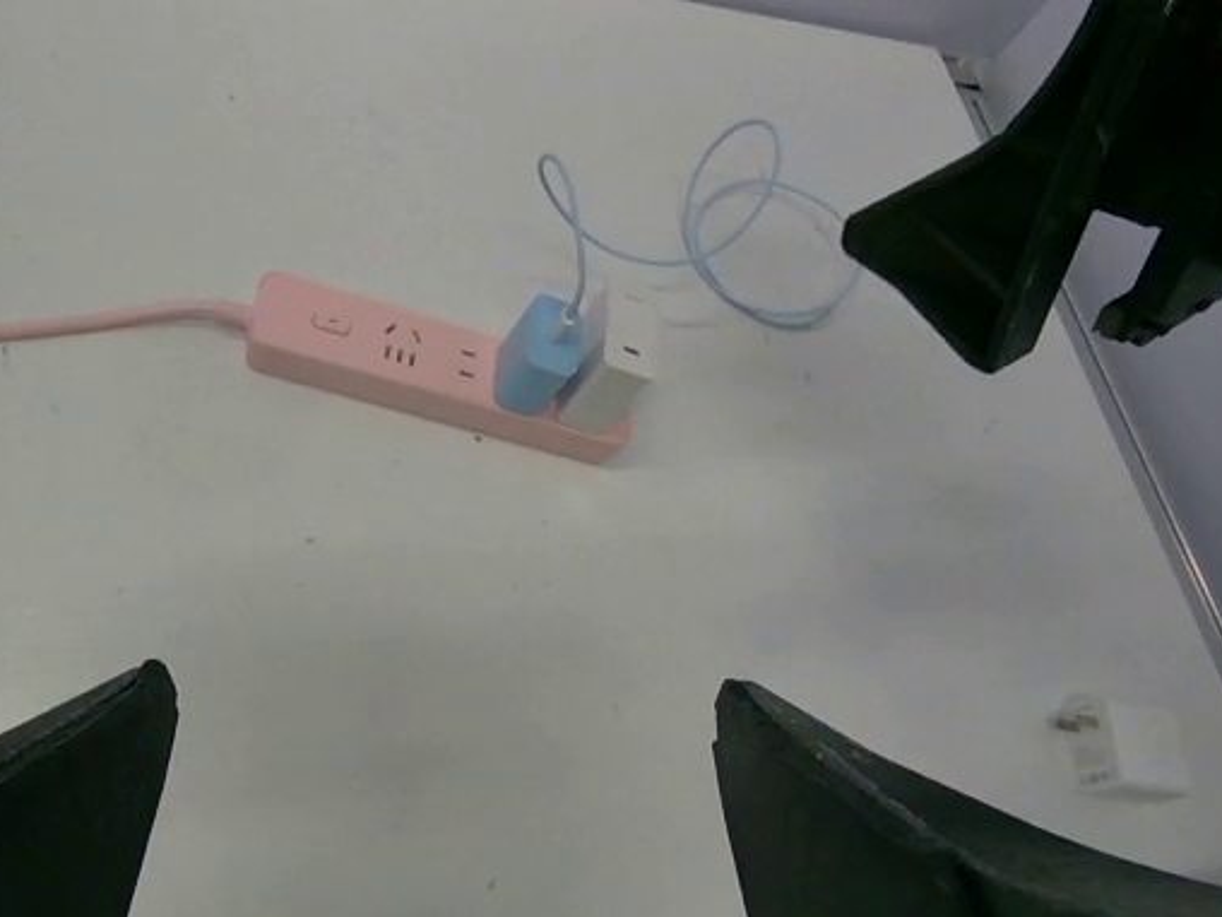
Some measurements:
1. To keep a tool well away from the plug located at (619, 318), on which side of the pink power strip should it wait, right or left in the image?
left
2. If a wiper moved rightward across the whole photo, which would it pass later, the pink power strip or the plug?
the plug
